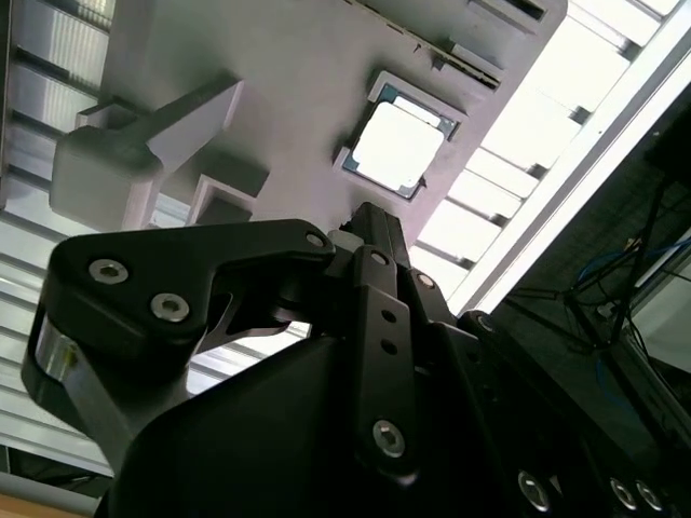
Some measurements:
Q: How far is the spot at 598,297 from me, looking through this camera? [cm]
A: 126.0 cm
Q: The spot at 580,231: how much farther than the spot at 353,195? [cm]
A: 93.9 cm
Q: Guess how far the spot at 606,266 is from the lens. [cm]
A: 115.0 cm
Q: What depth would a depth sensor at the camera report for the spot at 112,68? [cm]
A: 24.6 cm
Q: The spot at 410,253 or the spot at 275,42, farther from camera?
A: the spot at 410,253
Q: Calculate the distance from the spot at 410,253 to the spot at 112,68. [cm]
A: 22.1 cm
